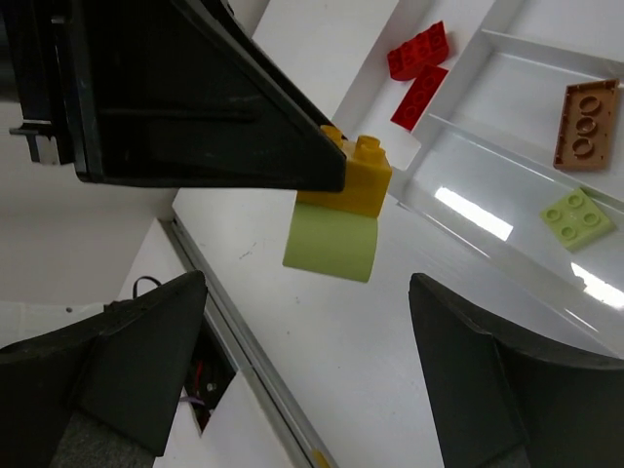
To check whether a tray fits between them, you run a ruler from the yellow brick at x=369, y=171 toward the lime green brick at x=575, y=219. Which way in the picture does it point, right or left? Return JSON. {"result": "right"}
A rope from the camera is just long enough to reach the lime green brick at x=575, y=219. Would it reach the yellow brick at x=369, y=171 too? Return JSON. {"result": "yes"}
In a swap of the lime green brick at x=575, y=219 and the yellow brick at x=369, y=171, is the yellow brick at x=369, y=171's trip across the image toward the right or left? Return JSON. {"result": "right"}
